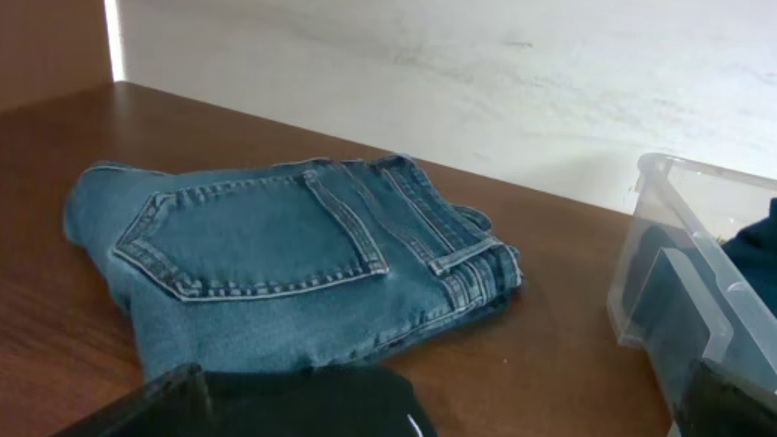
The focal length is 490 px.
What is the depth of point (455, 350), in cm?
35.1
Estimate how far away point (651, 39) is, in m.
0.531
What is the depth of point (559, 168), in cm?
61.8
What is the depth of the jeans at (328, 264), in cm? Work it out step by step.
Real size: about 26.5 cm
Edges: (100, 271), (516, 260)
Size in the image = sqrt((516 - 100)^2 + (271 - 260)^2) = 416 px
Depth = focal length * real size / size in the image = 490 * 26.5 / 416 = 31.2 cm
